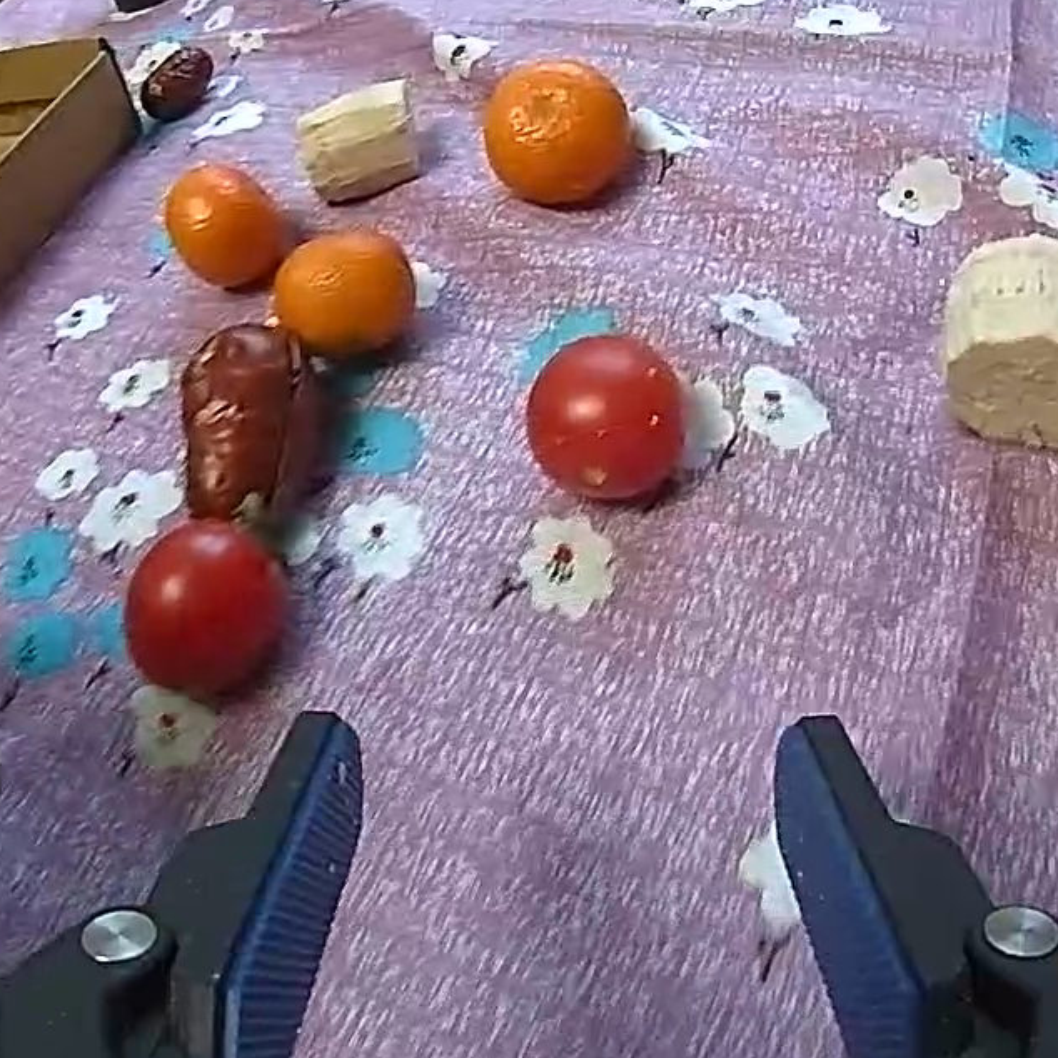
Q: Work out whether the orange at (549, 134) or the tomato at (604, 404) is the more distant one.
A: orange
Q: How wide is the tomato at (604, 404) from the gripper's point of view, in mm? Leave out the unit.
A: 29
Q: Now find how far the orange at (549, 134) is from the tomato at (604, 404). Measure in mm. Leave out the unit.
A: 89
